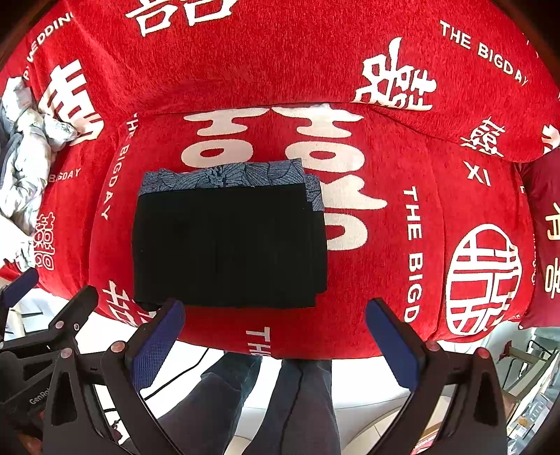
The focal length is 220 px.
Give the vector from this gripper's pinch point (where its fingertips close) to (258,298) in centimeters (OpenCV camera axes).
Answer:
(-2.0, 3.6, 12.4)

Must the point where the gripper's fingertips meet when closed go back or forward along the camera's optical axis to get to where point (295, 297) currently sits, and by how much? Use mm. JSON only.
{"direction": "forward", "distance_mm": 119}

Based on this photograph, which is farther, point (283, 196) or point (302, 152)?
point (302, 152)

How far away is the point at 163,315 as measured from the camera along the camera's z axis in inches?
3.45

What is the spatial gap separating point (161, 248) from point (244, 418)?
82.6 centimetres

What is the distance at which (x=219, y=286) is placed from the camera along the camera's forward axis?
0.259 m

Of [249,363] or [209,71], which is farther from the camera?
[249,363]

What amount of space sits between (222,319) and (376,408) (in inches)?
33.53

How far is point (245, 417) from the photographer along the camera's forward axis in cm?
64.9

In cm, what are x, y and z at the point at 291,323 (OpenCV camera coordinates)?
(2.7, 13.1, 31.0)

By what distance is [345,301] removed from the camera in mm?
307

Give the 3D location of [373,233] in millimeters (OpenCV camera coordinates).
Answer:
(161, -8, 318)

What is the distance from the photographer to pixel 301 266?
0.253m

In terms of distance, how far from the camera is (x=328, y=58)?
0.262 m

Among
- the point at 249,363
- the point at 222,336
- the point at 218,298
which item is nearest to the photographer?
the point at 218,298

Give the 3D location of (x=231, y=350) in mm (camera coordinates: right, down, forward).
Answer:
(-77, 201, 341)

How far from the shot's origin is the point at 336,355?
311mm

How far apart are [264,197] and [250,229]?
4.3 cm

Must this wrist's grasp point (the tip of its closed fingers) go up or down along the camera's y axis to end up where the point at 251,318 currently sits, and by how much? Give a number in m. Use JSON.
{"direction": "down", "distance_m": 0.087}

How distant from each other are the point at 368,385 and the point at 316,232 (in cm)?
76.9

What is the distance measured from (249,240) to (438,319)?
0.391 metres

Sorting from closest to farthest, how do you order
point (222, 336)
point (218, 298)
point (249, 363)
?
point (218, 298) < point (222, 336) < point (249, 363)

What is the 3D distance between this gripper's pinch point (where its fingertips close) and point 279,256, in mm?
128

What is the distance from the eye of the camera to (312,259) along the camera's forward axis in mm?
258

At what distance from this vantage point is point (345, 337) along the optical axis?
306 mm

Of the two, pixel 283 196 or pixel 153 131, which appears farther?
pixel 153 131

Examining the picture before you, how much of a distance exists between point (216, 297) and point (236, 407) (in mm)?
305
